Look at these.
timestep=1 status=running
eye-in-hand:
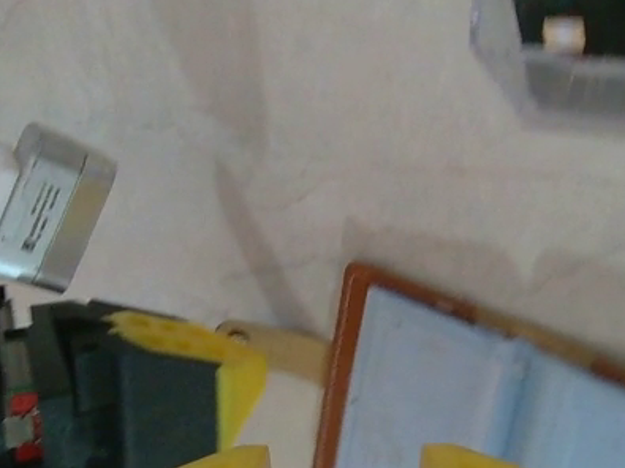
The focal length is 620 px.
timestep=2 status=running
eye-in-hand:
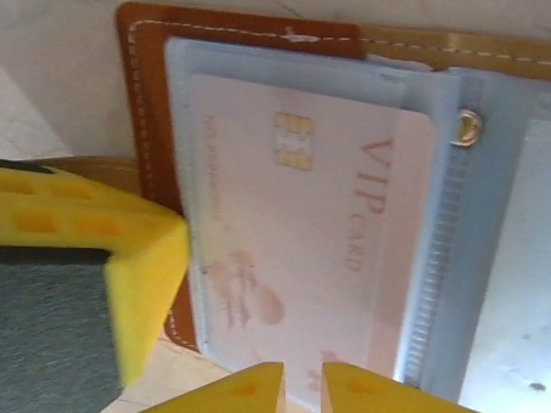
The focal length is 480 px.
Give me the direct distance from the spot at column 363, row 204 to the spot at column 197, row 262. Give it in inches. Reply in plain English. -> Estimated: 2.2 inches.
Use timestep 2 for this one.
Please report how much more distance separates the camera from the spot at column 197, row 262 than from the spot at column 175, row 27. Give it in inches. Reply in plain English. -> Around 1.0 inches, I think.
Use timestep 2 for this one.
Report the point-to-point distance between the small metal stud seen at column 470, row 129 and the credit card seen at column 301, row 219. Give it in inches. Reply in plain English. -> roughly 1.6 inches
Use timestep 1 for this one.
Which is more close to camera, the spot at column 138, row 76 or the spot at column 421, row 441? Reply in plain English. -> It's the spot at column 421, row 441.
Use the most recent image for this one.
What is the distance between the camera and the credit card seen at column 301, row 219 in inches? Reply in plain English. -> It's 4.2 inches away.
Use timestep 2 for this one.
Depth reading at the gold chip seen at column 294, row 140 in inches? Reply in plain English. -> Depth: 3.9 inches.
